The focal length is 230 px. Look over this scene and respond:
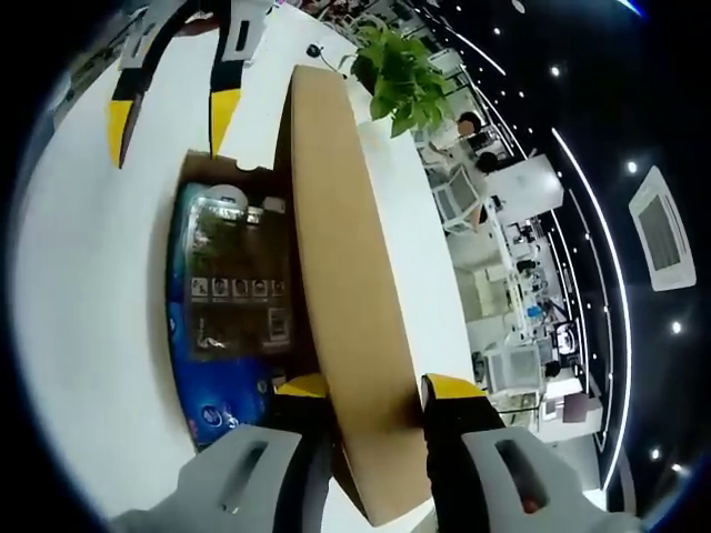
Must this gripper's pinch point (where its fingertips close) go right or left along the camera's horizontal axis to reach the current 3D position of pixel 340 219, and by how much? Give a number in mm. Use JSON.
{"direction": "left", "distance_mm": 24}

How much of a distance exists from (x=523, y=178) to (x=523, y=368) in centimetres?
456.3

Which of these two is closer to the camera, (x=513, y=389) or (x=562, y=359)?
(x=513, y=389)

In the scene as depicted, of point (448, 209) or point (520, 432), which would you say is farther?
point (448, 209)

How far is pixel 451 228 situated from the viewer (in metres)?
2.292

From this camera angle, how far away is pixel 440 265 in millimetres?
757

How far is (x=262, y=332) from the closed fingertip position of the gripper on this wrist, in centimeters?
14.6

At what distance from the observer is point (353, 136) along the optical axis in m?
0.117

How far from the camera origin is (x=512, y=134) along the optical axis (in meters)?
4.110

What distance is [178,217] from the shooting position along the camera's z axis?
171 millimetres

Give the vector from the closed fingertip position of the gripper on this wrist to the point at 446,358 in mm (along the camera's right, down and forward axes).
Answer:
(206, 195, 486)

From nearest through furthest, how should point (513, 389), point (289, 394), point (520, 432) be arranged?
point (520, 432), point (289, 394), point (513, 389)

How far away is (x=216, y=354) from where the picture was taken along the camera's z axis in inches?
6.67

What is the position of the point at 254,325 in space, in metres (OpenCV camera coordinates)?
(-0.113, 0.055, 0.207)

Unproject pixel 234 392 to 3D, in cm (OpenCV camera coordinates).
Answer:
(-12.5, 11.3, 17.0)

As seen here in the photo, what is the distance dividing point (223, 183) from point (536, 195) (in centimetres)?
581.6

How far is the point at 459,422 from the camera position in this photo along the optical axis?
0.063 meters

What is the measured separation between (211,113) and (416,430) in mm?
213

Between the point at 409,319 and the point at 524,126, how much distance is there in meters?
5.841

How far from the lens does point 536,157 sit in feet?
12.807

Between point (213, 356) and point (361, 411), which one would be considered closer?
point (361, 411)

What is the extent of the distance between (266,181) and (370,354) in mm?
247

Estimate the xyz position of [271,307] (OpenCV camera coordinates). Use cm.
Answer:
(-10.2, 3.8, 22.6)

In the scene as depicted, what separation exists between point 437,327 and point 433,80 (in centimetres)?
66.2

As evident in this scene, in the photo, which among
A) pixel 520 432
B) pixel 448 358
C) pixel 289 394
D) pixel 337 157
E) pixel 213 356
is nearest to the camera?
pixel 520 432

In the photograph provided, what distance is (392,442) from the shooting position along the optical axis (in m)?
0.079

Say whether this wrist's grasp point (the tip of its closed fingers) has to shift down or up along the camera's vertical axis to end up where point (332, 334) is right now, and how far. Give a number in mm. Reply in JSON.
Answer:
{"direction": "up", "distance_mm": 31}
